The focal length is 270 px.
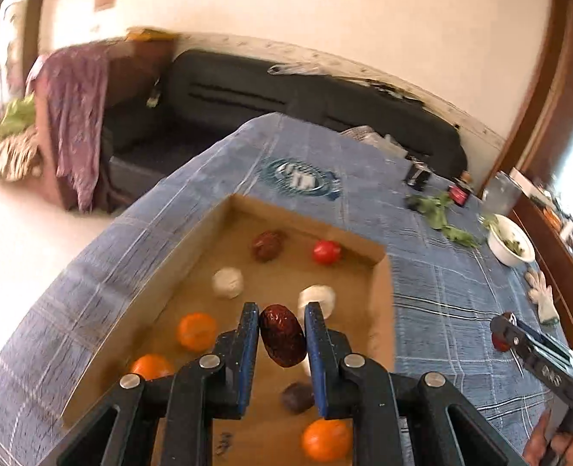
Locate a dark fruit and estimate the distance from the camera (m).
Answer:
[297, 397], 0.165 m

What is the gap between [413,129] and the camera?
48.68 inches

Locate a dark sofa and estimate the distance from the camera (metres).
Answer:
(240,94), 1.304 metres

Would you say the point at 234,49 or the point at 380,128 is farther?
the point at 234,49

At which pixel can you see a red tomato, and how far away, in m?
(325,252), 0.298 m

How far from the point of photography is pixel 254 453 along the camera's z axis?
0.14 metres

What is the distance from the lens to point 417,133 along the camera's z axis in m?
1.24

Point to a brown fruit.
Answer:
[267,246]

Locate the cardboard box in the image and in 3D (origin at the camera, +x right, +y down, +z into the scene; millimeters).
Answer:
(380, 296), at (102, 68, 269)

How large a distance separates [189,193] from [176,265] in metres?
0.14

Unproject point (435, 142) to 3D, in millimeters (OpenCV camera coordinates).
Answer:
(822, -502, 1236)

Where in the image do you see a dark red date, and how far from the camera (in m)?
[282,341], 0.106 m

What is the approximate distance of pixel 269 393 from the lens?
0.589 ft

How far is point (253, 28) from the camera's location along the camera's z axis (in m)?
1.28

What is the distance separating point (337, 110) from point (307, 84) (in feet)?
0.70

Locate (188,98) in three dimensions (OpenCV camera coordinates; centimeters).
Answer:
(-56.9, -79.0, 133.1)

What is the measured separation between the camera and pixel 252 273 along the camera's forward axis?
0.896 ft

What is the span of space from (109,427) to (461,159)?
5.432ft

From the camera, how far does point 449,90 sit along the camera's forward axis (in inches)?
48.16

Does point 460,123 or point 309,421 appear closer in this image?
point 309,421

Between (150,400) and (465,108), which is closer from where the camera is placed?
(150,400)

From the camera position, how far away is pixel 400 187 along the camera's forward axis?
1.824 ft

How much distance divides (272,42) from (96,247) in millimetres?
1608
